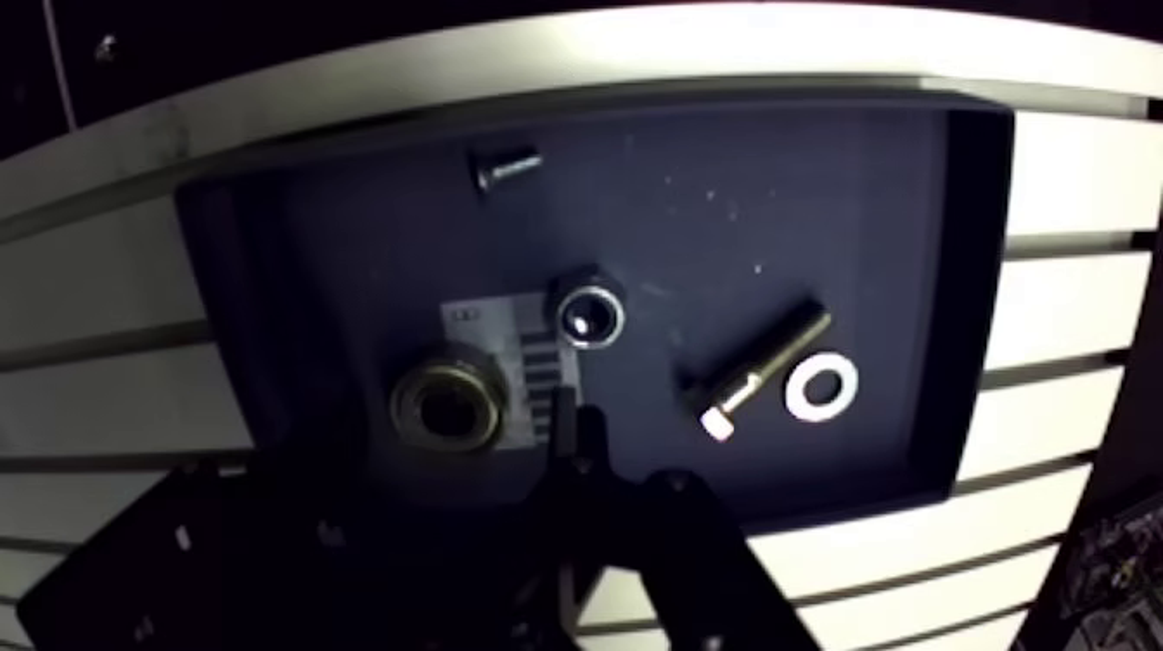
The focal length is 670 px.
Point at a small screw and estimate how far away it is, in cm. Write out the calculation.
Position in the image: (499, 170)
Endpoints: (477, 181), (535, 151)
Size in pixels = sqrt((535 - 477)^2 + (181 - 151)^2) = 65 px
True size: about 1.6 cm
Depth = focal length * true size / size in pixels = 670 * 1.6 / 65 = 16.5 cm
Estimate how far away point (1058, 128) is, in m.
0.161
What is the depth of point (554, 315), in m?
0.172
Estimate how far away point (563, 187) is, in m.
0.165
